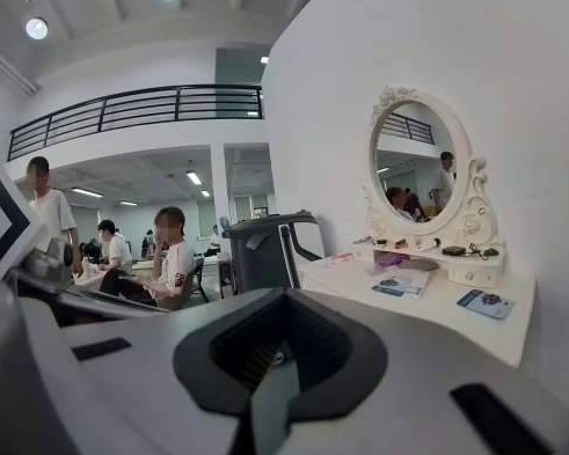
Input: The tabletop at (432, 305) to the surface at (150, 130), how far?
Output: 136.3 inches
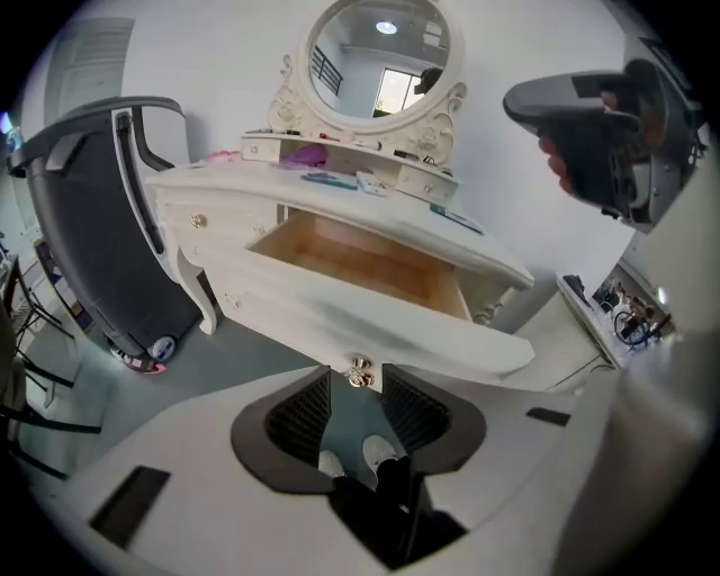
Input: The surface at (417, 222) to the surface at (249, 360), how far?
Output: 34.3 inches
